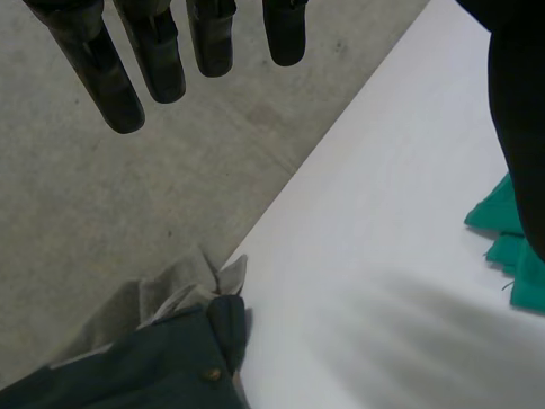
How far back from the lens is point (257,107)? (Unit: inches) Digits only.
28.6
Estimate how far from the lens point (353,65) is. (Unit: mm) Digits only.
772
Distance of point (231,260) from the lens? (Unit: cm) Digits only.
71.3
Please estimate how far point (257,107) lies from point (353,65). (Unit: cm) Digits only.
18.9
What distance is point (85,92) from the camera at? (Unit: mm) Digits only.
651
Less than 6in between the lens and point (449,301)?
no
